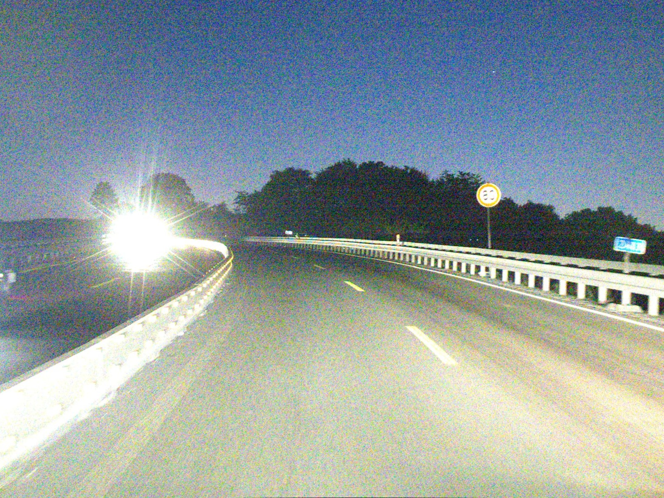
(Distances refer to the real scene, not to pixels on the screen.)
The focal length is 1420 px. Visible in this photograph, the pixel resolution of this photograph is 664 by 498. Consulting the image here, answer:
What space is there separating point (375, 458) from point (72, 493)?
2095 millimetres

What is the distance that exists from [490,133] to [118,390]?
33696mm

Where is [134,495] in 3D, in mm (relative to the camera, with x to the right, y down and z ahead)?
(-1112, 1377, 8028)

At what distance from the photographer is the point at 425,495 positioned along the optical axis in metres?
8.09

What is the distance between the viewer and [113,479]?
336 inches

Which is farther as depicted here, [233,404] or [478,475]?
[233,404]

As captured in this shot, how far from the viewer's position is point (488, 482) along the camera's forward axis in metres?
8.49

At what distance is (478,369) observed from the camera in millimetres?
15082

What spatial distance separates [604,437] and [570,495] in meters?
2.45

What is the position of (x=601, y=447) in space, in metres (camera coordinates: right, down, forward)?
(1.88, 1.38, 9.88)

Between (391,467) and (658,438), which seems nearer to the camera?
(391,467)

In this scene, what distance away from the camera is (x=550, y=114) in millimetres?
44719

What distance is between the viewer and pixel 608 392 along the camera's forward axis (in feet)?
42.7

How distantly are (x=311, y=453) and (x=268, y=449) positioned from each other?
45 cm

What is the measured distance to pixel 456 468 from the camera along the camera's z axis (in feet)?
29.3

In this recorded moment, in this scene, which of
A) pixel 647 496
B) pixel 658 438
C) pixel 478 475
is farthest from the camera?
pixel 658 438

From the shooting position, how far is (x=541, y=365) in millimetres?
15630

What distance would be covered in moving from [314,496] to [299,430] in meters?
2.55

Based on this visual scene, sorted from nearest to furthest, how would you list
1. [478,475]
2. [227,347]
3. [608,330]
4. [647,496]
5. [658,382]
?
1. [647,496]
2. [478,475]
3. [658,382]
4. [227,347]
5. [608,330]

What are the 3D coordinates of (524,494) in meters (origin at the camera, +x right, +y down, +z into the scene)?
(1.10, 1.40, 8.12)

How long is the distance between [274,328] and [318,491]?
498 inches

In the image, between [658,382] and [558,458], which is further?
[658,382]

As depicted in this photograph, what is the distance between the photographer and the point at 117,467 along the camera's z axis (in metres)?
8.89
